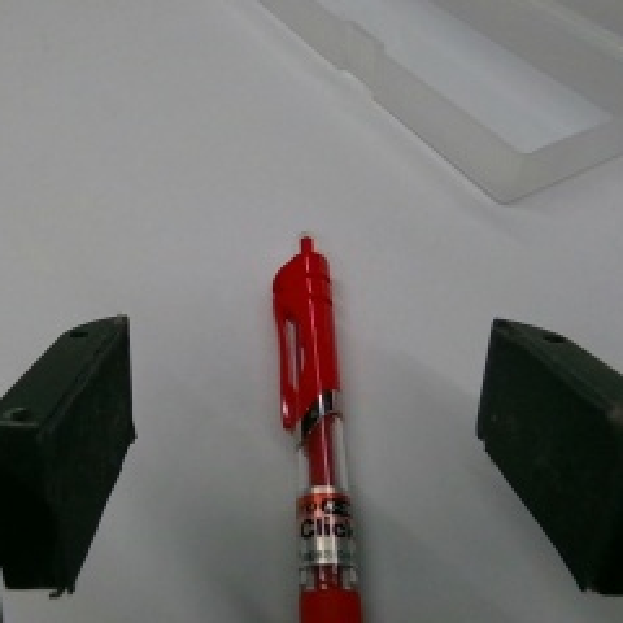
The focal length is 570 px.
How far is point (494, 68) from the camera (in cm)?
22.7
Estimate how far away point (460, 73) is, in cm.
22.5
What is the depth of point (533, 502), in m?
0.085
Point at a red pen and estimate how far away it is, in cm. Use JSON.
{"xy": [302, 323], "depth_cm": 14.4}
